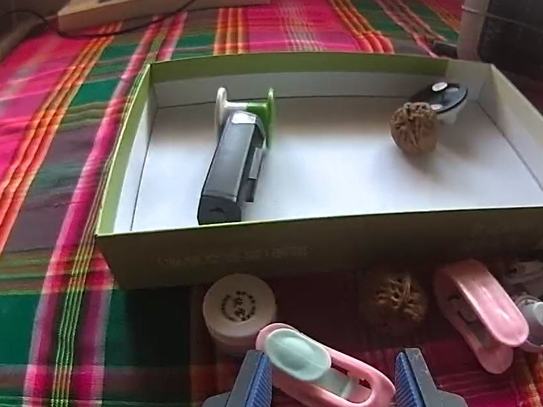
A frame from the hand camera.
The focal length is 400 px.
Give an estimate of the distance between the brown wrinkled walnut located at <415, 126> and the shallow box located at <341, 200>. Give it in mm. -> 63mm or so.
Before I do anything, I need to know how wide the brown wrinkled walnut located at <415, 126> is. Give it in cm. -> Somewhere near 3cm.
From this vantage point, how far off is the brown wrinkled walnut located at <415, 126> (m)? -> Looks like 0.22m.
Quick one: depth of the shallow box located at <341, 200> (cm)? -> I'd estimate 20cm.
